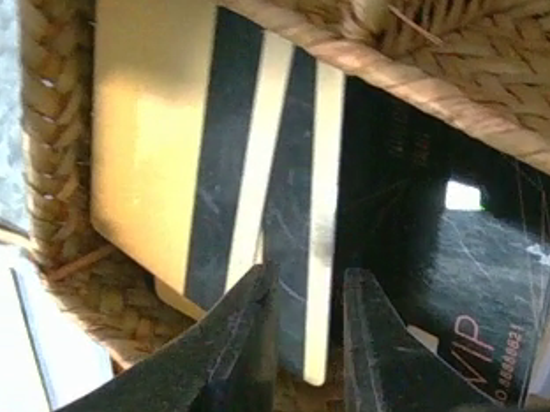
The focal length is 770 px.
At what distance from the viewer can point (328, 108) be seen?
14.4cm

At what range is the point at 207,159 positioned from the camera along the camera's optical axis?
0.172m

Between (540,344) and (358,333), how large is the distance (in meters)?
0.078

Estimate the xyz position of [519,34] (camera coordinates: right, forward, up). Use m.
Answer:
(0.045, 0.136, 0.031)

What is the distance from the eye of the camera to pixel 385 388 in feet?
0.280

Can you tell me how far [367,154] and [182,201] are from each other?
4.8 centimetres

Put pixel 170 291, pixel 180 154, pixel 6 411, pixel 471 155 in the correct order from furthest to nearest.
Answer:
pixel 6 411, pixel 170 291, pixel 180 154, pixel 471 155

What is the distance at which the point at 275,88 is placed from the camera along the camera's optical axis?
15.1cm

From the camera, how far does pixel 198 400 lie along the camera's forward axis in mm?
83

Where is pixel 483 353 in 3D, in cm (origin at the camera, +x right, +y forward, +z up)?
(4.8, 17.1, -3.3)

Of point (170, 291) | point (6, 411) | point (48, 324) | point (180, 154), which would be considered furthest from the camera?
point (6, 411)

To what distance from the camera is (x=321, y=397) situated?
0.190m

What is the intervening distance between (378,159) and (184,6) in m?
0.051

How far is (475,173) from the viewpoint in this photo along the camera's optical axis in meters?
0.156

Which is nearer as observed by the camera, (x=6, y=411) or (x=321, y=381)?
(x=321, y=381)

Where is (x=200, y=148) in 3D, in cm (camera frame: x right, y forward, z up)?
(-1.6, 17.2, 1.3)

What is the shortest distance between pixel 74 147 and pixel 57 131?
1.0 centimetres

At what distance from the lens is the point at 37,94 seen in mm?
174

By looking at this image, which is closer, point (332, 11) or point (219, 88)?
point (332, 11)

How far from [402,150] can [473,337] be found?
0.151ft

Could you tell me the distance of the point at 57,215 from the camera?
0.197 m

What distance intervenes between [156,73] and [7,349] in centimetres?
27.5

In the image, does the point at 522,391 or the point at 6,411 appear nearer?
the point at 522,391
